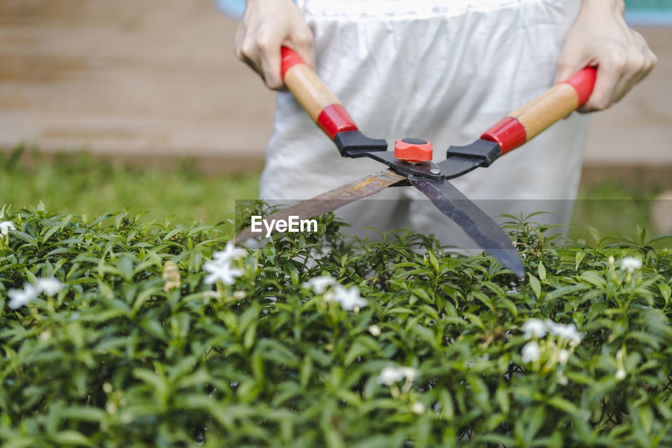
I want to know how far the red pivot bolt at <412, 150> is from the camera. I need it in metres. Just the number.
0.993

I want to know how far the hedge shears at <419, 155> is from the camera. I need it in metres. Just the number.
0.993

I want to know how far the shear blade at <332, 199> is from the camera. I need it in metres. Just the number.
0.937

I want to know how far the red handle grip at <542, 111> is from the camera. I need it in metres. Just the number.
1.033

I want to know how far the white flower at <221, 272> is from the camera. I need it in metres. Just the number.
0.818

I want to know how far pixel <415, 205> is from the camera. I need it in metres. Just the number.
1.287

